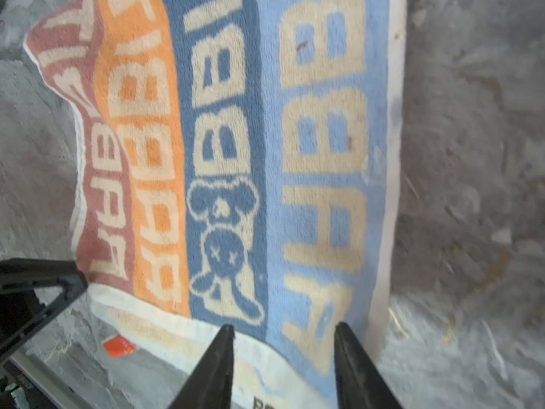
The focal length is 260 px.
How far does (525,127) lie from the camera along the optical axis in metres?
0.09

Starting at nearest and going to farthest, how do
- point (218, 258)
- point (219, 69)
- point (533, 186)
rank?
point (533, 186), point (219, 69), point (218, 258)

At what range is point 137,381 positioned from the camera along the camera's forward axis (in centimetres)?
24.5

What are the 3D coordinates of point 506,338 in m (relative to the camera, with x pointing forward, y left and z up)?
(0.098, -0.092, -0.049)

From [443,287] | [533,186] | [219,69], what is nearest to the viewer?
[533,186]

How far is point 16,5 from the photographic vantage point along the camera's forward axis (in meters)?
0.26

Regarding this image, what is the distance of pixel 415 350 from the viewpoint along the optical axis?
11.7 cm

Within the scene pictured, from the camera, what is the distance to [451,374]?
110 millimetres

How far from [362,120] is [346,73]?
2.0 cm

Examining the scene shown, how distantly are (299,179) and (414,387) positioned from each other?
0.10m

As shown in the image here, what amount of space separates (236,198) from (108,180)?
12.2 cm

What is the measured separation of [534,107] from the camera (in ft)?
0.27

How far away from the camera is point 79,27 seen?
0.17 m

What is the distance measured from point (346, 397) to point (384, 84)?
0.11 metres

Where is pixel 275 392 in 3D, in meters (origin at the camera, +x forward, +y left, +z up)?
(0.153, -0.003, -0.101)

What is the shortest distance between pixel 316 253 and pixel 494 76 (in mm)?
96

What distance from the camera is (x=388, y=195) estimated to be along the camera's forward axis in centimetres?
10.8

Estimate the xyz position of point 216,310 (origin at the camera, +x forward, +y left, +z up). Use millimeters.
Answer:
(165, 35, -62)

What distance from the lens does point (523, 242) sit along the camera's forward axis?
9.1 cm

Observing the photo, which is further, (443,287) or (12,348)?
(12,348)

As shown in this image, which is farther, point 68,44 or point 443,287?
point 68,44

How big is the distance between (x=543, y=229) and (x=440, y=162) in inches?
1.57

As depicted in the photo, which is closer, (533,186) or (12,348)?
(533,186)
